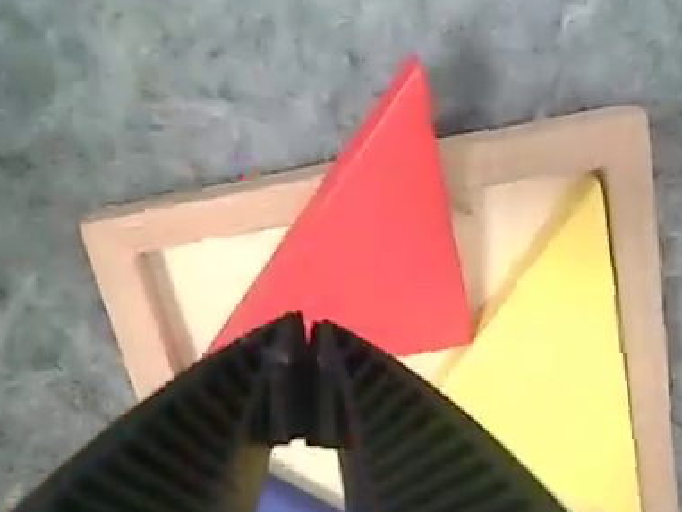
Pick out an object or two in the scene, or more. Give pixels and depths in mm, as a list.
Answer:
- red triangle [373, 237]: 164 mm
- square wooden tray [632, 319]: 183 mm
- yellow triangle [552, 380]: 191 mm

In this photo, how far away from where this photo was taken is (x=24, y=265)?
7.31 inches

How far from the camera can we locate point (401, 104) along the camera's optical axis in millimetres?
150

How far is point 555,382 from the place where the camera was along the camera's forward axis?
0.192 metres

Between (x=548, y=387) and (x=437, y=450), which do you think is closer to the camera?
(x=437, y=450)

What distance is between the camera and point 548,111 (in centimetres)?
17.1

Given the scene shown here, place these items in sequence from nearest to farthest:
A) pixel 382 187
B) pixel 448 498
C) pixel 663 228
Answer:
1. pixel 448 498
2. pixel 382 187
3. pixel 663 228

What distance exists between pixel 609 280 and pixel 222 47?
0.098 meters

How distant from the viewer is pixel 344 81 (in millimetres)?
169

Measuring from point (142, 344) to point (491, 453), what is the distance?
0.355 ft

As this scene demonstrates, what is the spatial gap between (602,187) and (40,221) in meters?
0.123

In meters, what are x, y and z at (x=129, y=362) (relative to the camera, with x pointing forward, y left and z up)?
(0.189, 0.048, -0.024)

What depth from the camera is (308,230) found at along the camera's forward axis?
161mm

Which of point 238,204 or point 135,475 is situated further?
point 238,204

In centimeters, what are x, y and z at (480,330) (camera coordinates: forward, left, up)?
(18.6, -3.2, -1.7)

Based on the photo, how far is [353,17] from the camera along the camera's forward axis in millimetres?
164

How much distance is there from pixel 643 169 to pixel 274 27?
0.274ft

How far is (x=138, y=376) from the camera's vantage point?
7.46 inches
